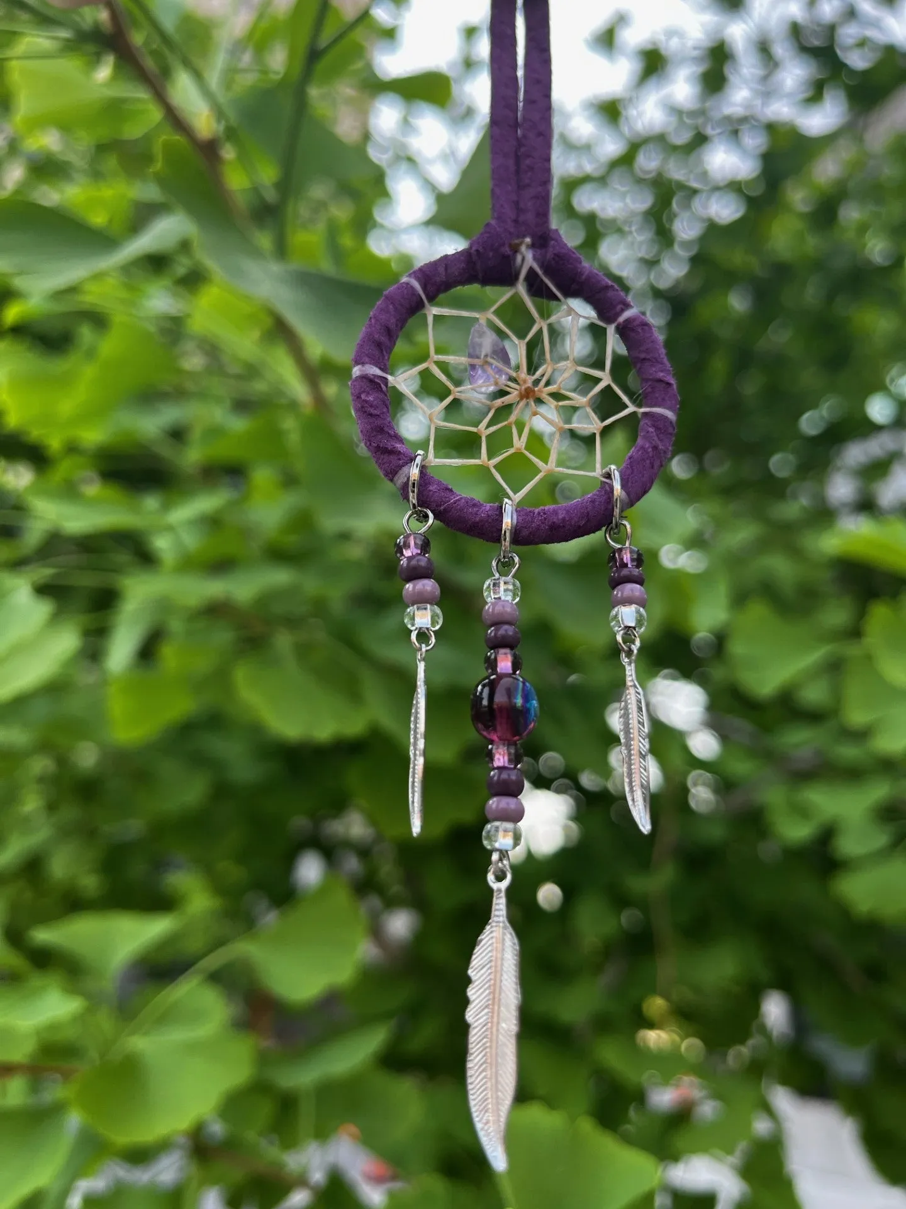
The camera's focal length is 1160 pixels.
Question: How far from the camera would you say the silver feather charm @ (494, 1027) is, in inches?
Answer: 5.4 inches

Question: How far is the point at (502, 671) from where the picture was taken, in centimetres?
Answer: 14.4 centimetres

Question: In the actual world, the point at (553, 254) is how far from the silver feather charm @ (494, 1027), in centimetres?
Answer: 9.7 centimetres

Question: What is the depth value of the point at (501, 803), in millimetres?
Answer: 141 millimetres

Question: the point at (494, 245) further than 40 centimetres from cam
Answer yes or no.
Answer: no

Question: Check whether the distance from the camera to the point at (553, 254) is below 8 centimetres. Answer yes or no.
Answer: no

